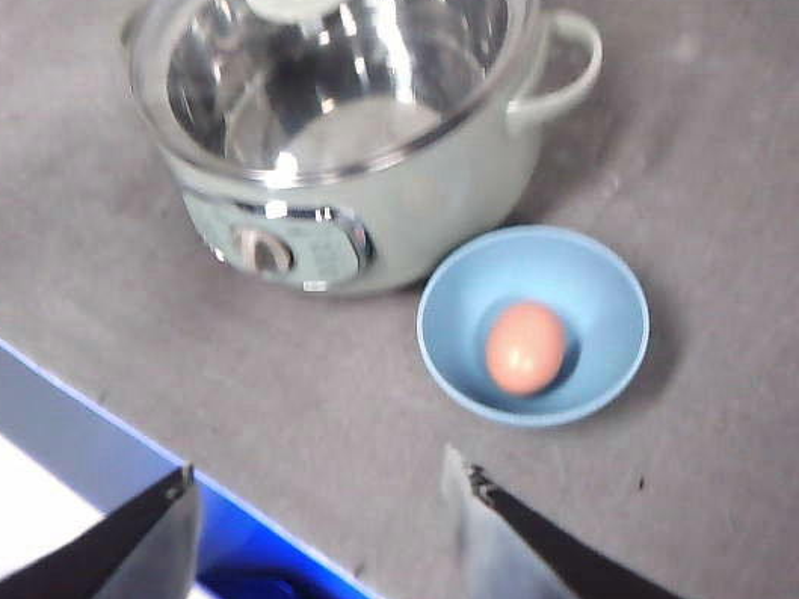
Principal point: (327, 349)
**Question:** Along the camera's axes (x right, y down, z forward), how many inches is the egg from the gripper's fingertips in x, in y, and in z? Make each value positive if it lies on that axis's positive side of the fingertips.
**Answer:** (4.4, -1.1, 9.8)

**Question:** Give the position of the steamer in the camera frame (x right, y down, z forward), in inches.
**Answer:** (2.3, -3.5, 14.3)

